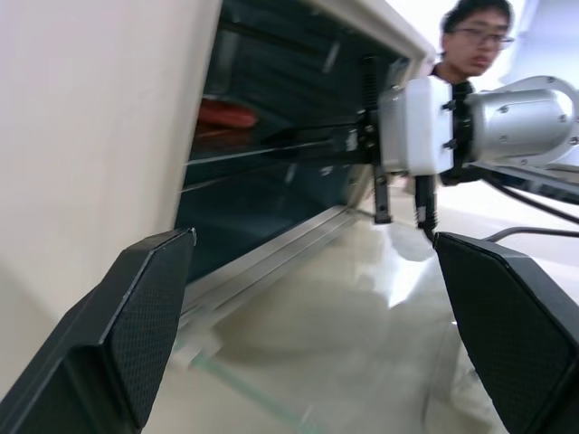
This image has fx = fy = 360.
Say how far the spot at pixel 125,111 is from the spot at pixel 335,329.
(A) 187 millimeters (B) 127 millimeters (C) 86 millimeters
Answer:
(A) 187 millimeters
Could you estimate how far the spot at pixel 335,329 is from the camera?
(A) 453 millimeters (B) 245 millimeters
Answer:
(B) 245 millimeters
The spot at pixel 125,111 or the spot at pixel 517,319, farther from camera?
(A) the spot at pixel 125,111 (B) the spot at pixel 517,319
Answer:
(A) the spot at pixel 125,111
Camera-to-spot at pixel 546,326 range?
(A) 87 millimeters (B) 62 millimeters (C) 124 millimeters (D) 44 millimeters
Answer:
(B) 62 millimeters
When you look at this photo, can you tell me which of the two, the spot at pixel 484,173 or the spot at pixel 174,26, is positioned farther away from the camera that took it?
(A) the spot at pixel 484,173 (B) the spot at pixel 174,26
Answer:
(A) the spot at pixel 484,173
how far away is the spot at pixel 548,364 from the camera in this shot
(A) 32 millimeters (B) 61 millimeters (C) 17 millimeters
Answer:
(B) 61 millimeters
